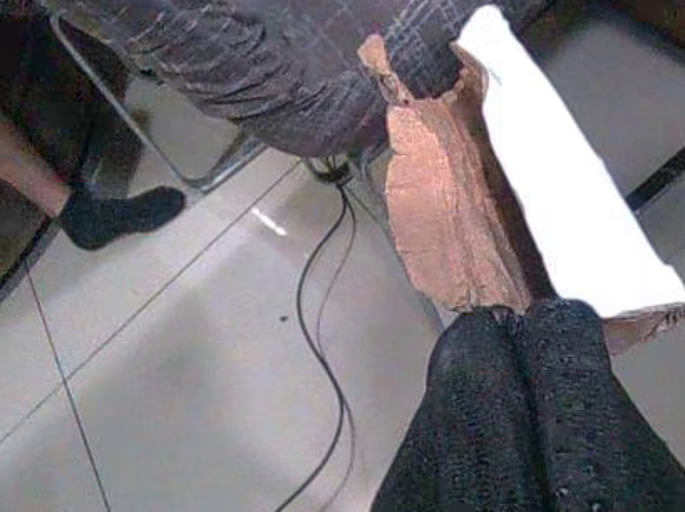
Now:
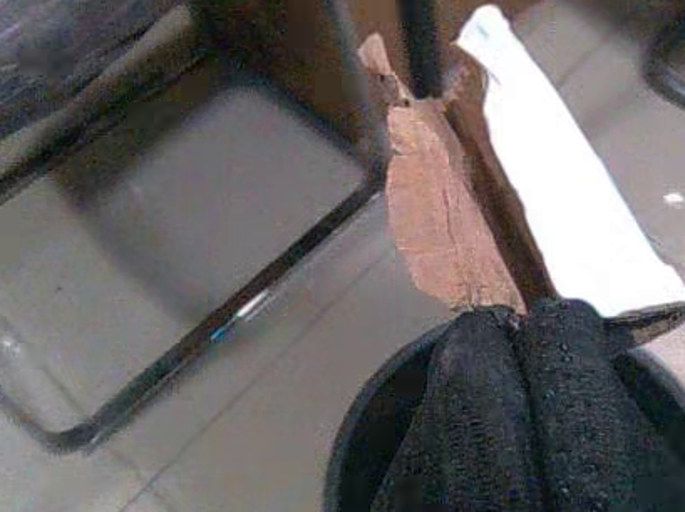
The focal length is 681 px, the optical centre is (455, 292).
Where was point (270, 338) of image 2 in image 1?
hidden
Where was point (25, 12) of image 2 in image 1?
out of view
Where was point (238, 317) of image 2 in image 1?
hidden
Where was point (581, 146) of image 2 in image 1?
moved
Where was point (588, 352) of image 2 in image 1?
on the gripper
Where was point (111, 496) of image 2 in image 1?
hidden
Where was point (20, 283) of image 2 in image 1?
hidden
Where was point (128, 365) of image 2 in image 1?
hidden
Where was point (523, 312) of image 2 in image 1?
moved
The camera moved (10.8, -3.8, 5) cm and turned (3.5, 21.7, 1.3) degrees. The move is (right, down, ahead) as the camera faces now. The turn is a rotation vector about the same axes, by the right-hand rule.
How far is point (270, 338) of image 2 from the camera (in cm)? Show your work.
Match in image 1: hidden, so can't triangulate
Depth ≈ 73.6 cm
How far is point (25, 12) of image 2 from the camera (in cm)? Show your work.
Match in image 1: out of view, so can't triangulate
Depth ≈ 40.1 cm
